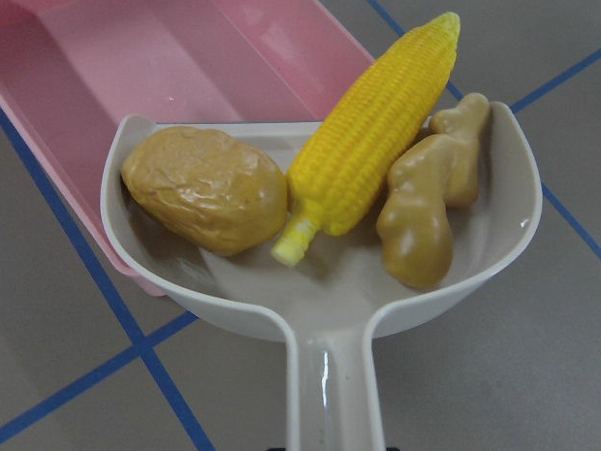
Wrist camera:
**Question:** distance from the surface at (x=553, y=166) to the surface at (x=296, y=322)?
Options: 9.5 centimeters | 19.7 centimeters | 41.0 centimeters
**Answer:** 41.0 centimeters

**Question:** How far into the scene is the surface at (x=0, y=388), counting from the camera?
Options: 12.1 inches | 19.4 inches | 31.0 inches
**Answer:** 12.1 inches

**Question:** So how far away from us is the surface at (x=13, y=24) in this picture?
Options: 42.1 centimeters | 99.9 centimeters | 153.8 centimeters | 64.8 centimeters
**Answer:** 42.1 centimeters

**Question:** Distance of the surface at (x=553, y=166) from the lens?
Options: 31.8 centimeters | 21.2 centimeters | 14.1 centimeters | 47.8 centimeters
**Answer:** 47.8 centimeters

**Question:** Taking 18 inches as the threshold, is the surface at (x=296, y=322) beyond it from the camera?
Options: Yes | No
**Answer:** No

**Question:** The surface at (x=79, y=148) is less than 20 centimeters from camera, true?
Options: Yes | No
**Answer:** No

